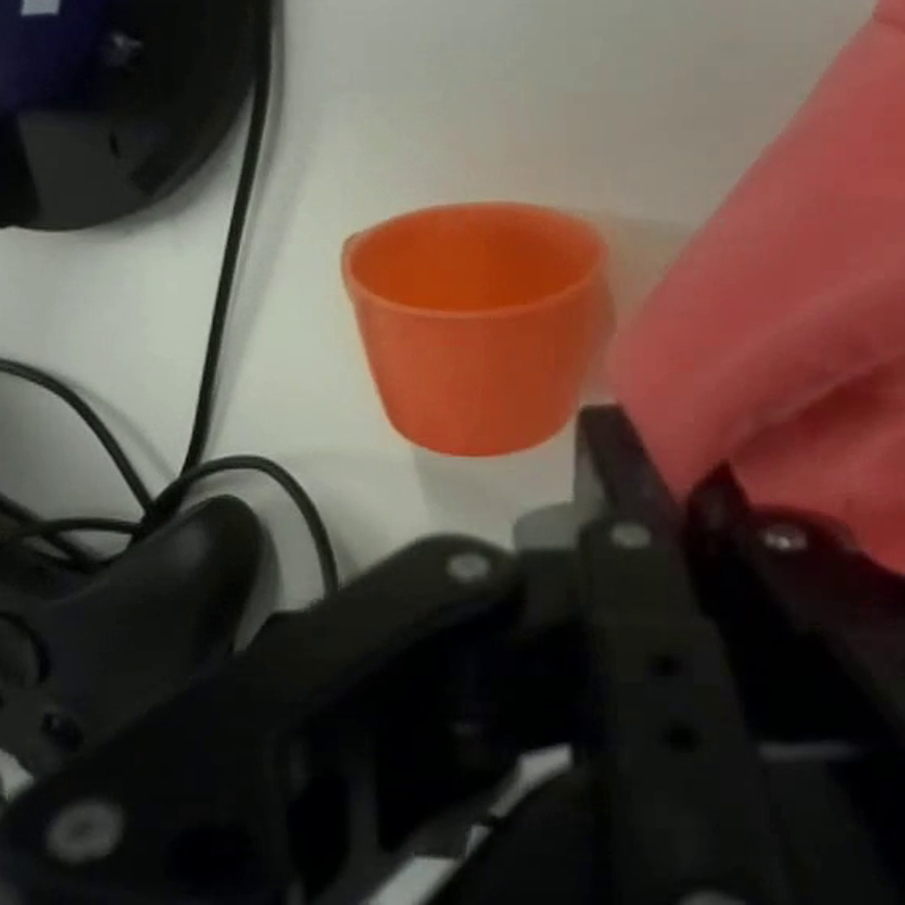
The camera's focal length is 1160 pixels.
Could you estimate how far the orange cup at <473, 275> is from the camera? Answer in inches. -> approx. 11.0 inches
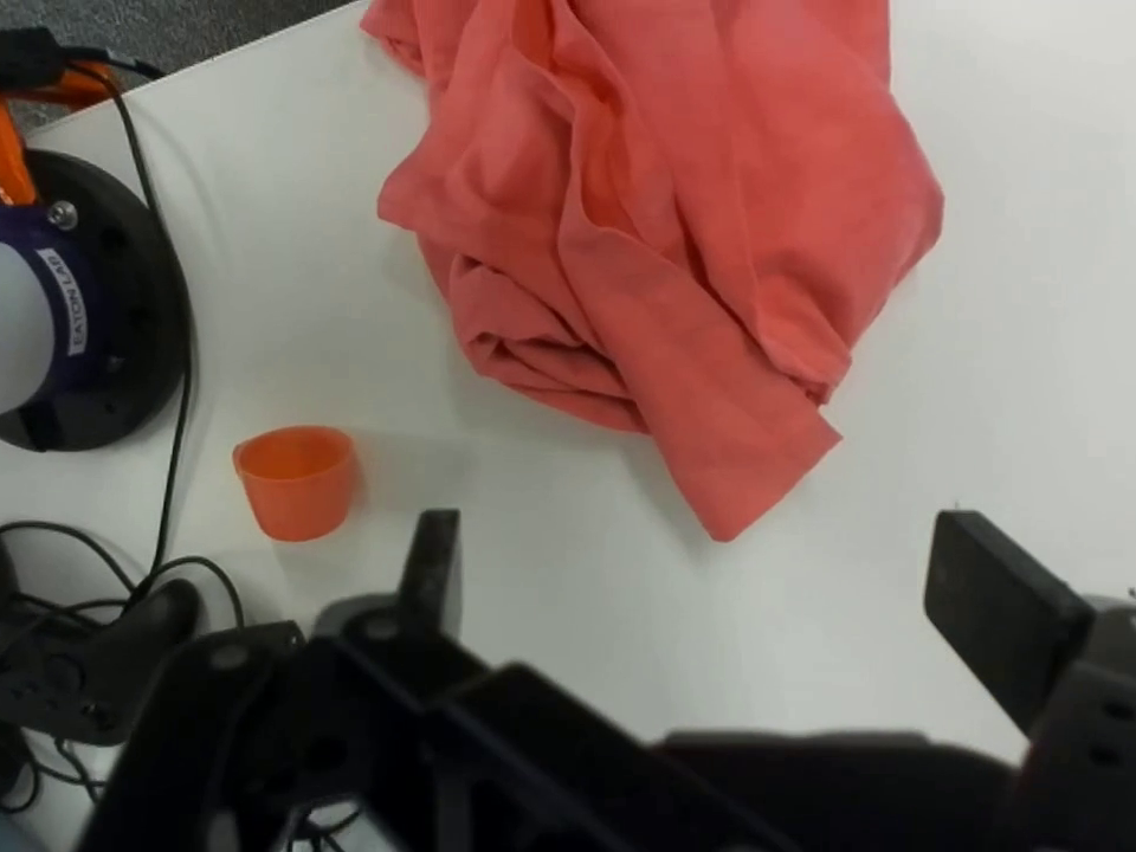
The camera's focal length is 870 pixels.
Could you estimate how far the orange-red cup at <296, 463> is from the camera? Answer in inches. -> approx. 18.0 inches
